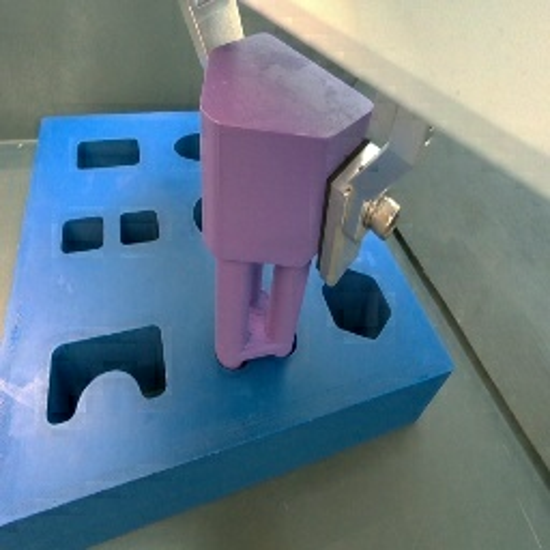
Input: Which one is less deep in the scene, the board at (237, 420) or pixel (327, 516)? (Use 'missing' if it's out of view.)
Output: board at (237, 420)
